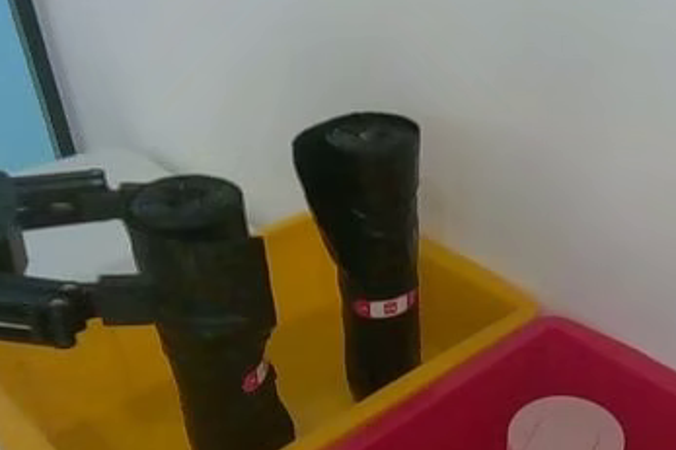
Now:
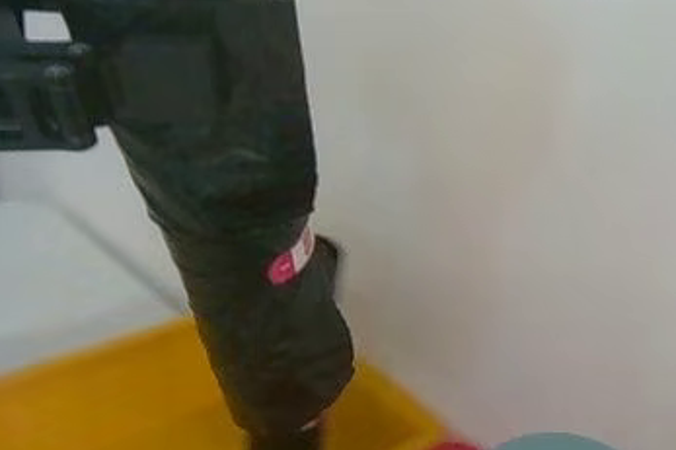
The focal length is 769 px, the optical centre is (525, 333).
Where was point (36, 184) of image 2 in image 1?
[120, 134]
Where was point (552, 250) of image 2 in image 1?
[628, 90]
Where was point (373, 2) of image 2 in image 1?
out of view
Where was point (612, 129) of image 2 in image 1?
out of view
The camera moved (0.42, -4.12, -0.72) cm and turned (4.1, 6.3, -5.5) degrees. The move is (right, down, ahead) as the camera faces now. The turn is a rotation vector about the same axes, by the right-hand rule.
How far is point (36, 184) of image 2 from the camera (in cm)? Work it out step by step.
In image 1: (120, 134)
Lens distortion: too large to triangulate
Depth ≈ 69.0 cm
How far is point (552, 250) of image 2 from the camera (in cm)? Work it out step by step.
In image 1: (628, 90)
Lens distortion: small
Corrected for the turn = (628, 90) rotated by (-4.1, -6.3, 5.5) degrees = (561, 158)
Parallax in y = 158 - 250 = -92 px
Pixels from centre = 158 - 333 = -175 px
Depth = (focal length * move down - pixels from centre * move ahead) / parallax = (769 * (-4.12) - (-175) * (-0.72)) / (-92) = (-3168.28 - 126) / (-92) = -3294.28 / (-92) = 35.8 cm
